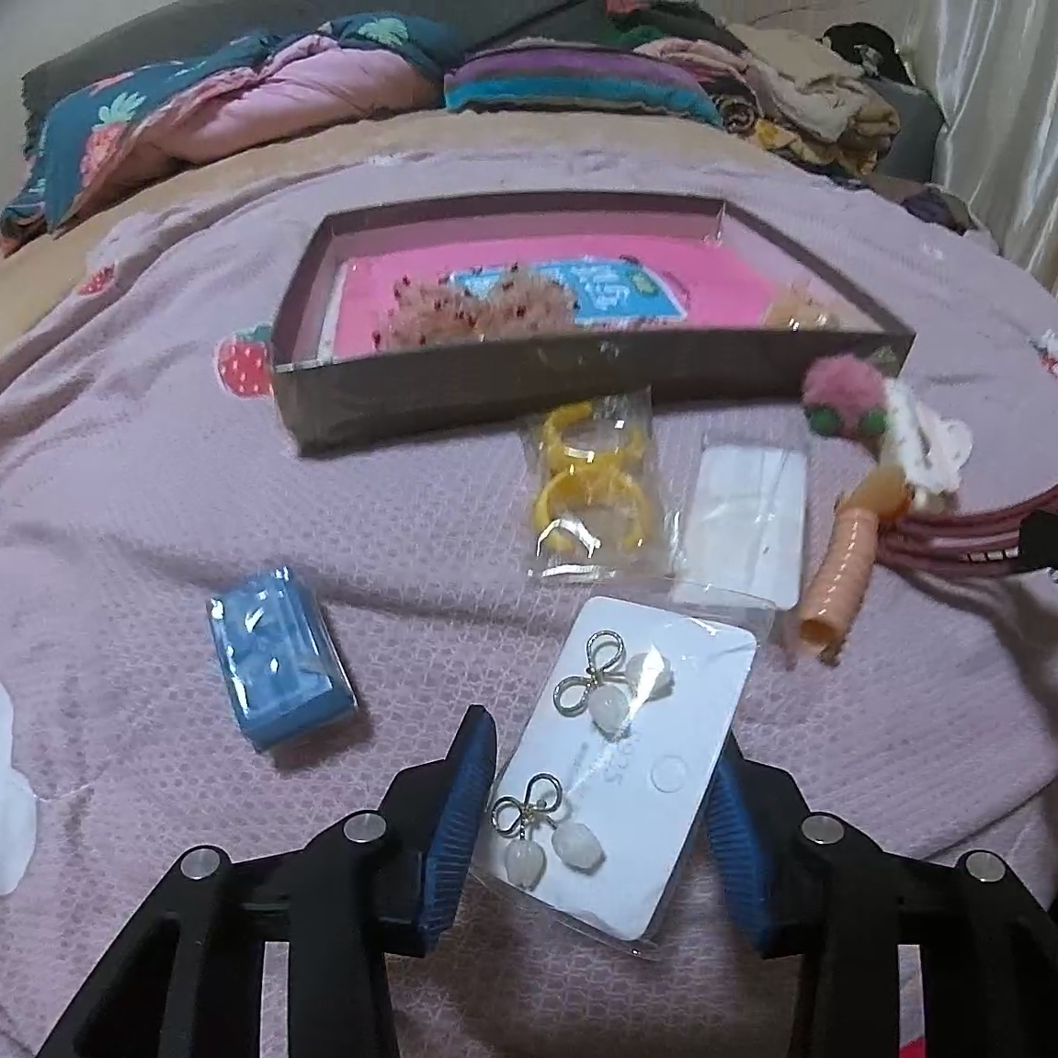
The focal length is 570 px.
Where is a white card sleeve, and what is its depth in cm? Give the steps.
Pixel: (743, 524)
Endpoints: (681, 521), (804, 538)
Size in the image = sqrt((804 - 681)^2 + (538 - 521)^2) = 124 px
Real size ≈ 4.1 cm
Distance = focal length * real size / size in the image = 570 * 4.1 / 124 = 18.8 cm
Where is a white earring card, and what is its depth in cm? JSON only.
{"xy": [628, 762], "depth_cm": 10.9}
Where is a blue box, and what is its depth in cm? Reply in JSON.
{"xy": [279, 661], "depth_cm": 12.8}
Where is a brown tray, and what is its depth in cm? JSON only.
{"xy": [592, 368], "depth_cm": 20.8}
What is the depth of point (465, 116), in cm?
80.1
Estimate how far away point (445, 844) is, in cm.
7.7
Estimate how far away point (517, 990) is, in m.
0.106
